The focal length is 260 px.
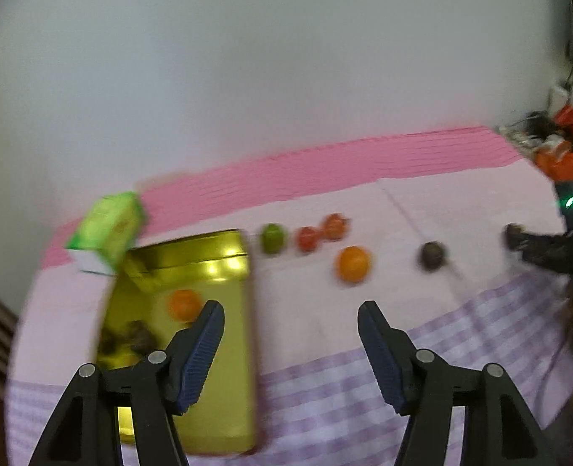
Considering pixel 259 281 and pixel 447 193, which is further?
pixel 447 193

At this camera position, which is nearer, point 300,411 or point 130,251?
point 300,411

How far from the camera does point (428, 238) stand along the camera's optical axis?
305 millimetres

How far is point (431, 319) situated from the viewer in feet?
0.758

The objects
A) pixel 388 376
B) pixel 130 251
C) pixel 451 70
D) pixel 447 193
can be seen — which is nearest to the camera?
pixel 388 376

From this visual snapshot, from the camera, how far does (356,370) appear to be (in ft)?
0.684

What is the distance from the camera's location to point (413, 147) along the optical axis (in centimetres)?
47.5

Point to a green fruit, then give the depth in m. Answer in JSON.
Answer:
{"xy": [272, 238], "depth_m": 0.304}

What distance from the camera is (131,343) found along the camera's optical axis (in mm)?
224

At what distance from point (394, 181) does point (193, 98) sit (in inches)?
14.59

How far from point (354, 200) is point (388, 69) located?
0.296 meters

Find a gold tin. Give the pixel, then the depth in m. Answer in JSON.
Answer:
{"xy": [225, 373], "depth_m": 0.222}

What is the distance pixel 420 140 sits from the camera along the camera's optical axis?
1.606 ft

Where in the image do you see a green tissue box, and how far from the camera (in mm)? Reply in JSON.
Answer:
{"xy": [107, 226], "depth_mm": 317}

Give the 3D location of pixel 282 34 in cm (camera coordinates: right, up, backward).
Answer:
(-0.8, 33.1, -34.2)

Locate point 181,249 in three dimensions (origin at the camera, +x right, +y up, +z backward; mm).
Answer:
(-129, -20, -302)

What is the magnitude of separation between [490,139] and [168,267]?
74.5 cm

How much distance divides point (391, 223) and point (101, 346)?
0.386m

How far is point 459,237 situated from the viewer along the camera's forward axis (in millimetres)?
300

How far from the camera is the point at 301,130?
47.5cm
